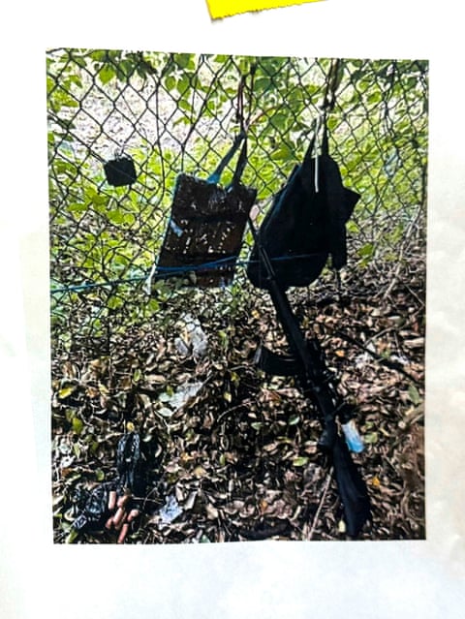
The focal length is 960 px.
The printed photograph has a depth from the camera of 43.1 cm.
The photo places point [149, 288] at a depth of 42.9 cm.
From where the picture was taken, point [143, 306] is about 42.9 cm away.
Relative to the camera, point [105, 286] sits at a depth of 42.8 cm.
